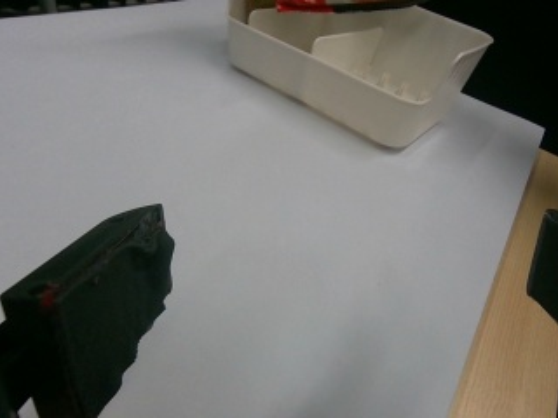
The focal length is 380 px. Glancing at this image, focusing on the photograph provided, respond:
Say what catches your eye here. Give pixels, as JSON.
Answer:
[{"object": "tray", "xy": [363, 79]}]

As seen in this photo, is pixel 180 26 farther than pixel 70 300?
Yes

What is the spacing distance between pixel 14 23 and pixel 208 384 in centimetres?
41.2

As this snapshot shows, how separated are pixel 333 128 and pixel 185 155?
140mm

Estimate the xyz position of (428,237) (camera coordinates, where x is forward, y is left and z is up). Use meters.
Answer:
(0.255, -0.104, -0.020)

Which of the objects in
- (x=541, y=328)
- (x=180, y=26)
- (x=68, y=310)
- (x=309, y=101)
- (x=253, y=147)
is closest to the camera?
(x=68, y=310)

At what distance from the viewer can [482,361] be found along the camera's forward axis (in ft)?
0.661

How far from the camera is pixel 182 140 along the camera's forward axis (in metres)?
0.294

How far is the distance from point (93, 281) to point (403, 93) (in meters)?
0.414

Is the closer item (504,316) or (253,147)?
(504,316)

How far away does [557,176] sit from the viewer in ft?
1.280

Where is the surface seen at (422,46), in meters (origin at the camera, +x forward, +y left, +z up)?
(0.382, -0.151, 0.171)

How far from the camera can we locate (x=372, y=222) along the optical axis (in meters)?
0.258

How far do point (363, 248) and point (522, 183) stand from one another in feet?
0.667

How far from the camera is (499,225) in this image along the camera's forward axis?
0.280m

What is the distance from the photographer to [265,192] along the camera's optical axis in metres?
0.263

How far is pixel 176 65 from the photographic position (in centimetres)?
38.8

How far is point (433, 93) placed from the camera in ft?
0.957
